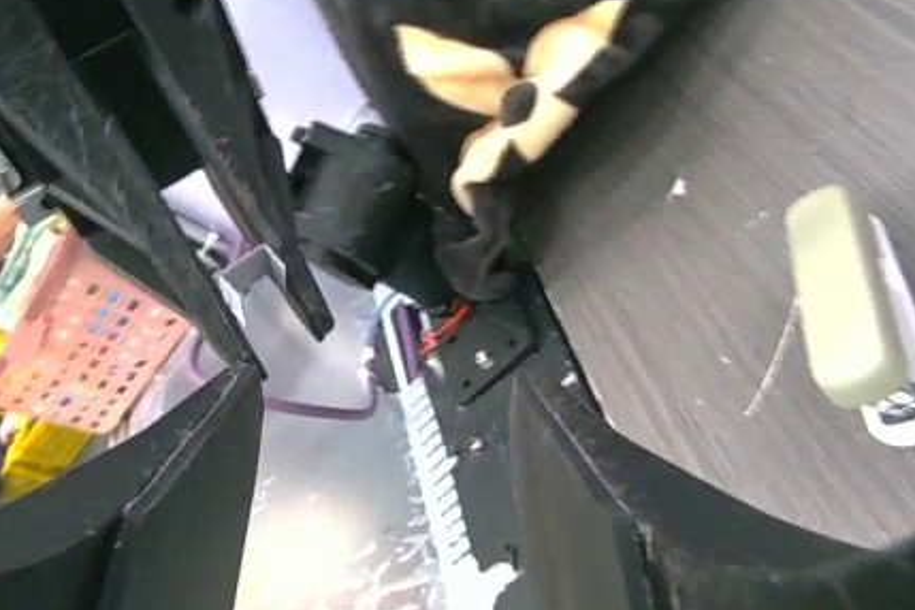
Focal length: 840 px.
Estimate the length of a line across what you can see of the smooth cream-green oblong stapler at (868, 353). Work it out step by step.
Actual size: about 10.7 cm
Endpoints: (806, 194), (905, 446)
Size in pixels = sqrt((905 - 806)^2 + (446 - 194)^2) = 271 px
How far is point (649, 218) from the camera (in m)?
0.472
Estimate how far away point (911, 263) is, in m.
0.345
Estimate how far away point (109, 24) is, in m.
0.206
